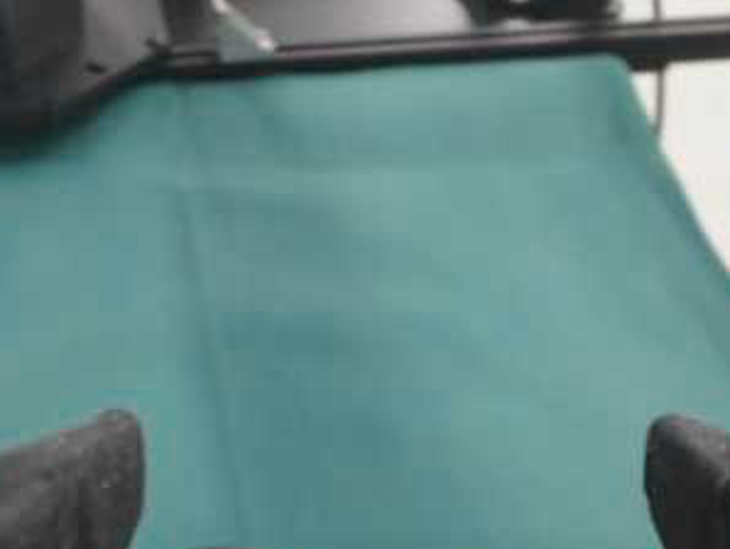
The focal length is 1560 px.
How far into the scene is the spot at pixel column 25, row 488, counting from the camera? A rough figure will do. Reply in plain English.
Its depth is about 13cm.
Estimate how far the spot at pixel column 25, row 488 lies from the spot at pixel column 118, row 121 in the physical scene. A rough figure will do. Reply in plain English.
I'd say 67cm.
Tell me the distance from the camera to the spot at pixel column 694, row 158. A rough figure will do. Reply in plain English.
It's roughly 249cm from the lens.
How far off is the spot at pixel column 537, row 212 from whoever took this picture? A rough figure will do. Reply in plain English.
About 73cm from the camera.
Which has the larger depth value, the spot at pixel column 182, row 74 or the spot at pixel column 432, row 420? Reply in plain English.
I think the spot at pixel column 182, row 74.
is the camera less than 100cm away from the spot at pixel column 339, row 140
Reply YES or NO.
YES
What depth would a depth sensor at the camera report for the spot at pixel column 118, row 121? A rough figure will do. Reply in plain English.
Roughly 78cm.
